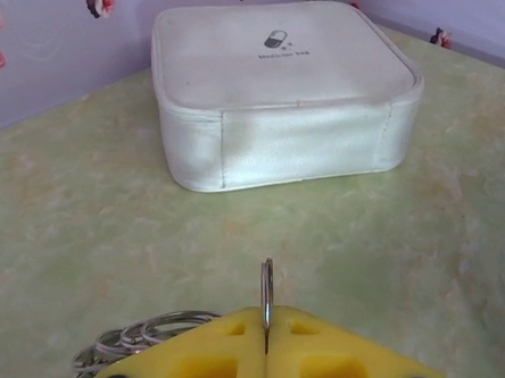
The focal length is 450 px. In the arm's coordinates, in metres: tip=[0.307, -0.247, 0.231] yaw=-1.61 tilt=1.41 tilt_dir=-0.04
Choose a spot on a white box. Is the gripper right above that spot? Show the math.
White box: at (275, 94)
Going straight down, the gripper lands: below the image
Offset right in the image ≈ 0.007 m
Offset up in the image ≈ 0.295 m
Image right, in the arm's axes = (cos(yaw), sin(yaw)) = (cos(-1.61), sin(-1.61)) = (-0.039, -0.999)
Image up, in the arm's axes = (-sin(yaw), cos(yaw)) = (0.999, -0.039)
Move = offset right · image right + offset up · image up = 0.007 · (-0.039, -0.999) + 0.295 · (0.999, -0.039) = (0.294, -0.018) m
Target = tip + move = (0.307, -0.247) + (0.294, -0.018) = (0.601, -0.265) m
Distance to move = √(0.294² + (-0.018)²) = 0.295 m
Lined up (within 0.02 m)? 0.295 ≥ 0.02, so no
